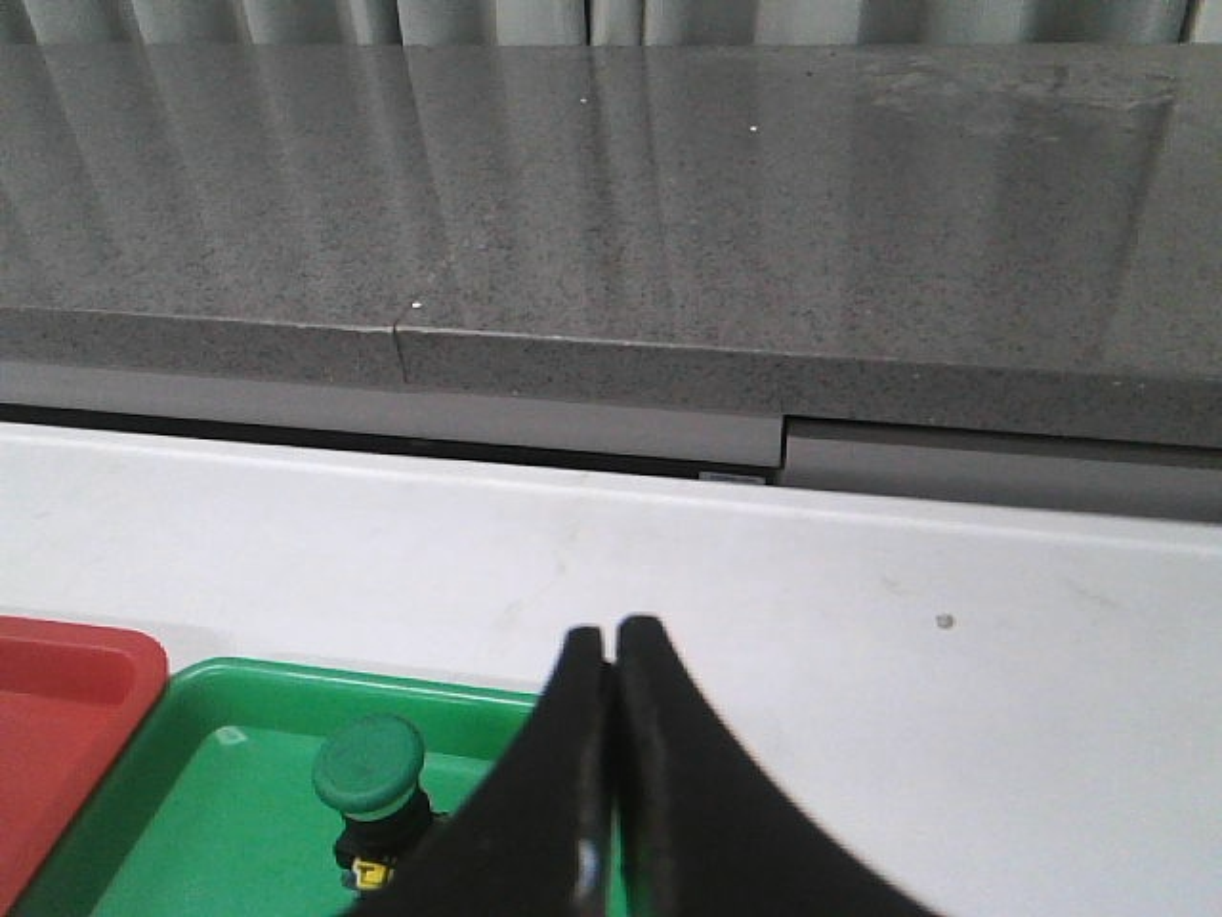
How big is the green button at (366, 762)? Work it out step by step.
Actual span ≈ 3.6 cm
Endpoints: (328, 743), (415, 787)
Span in the image = √((415 − 328)² + (787 − 743)²) = 97 px
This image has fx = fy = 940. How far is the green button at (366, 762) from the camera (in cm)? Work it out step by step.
Distance = focal length × actual span ÷ span in the image = 940 × 3.6 ÷ 97 = 34.9 cm
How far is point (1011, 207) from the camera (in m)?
0.63
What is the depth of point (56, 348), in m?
0.59
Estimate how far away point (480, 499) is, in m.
0.56
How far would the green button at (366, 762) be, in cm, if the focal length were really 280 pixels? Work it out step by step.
Distance = focal length × actual span ÷ span in the image = 280 × 3.6 ÷ 97 = 10.4 cm
